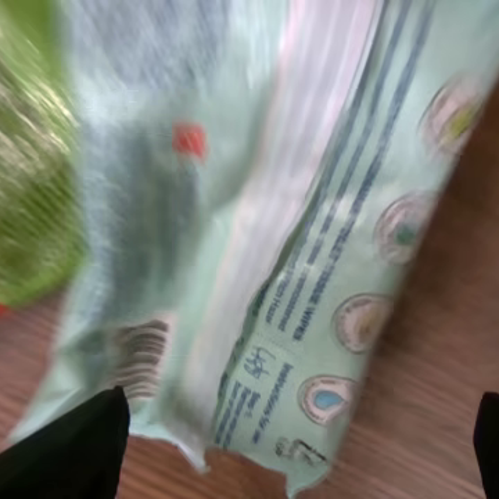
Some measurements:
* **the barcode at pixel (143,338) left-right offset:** 4 cm to the left
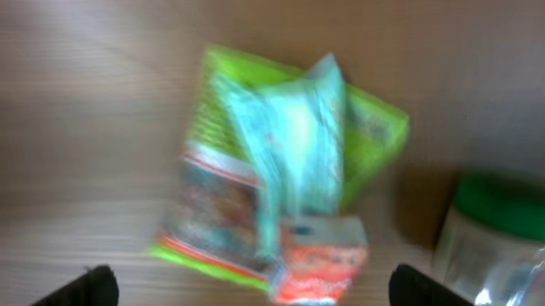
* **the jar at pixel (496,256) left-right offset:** 15 cm to the right
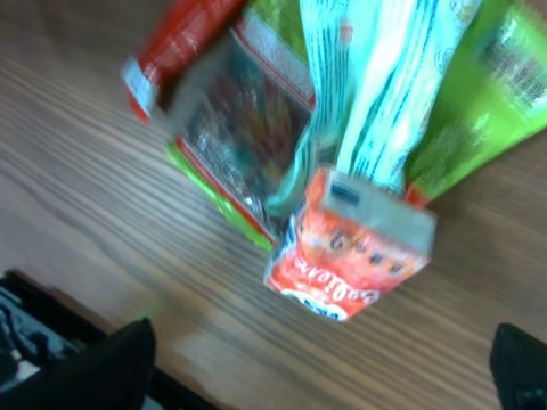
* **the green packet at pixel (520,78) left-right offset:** 8 cm to the right
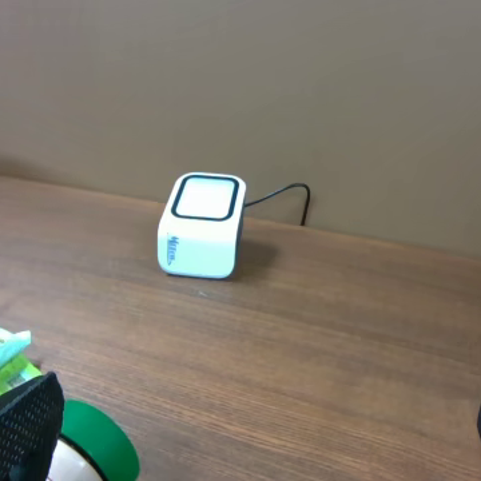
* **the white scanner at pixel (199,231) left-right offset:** 8 cm to the left
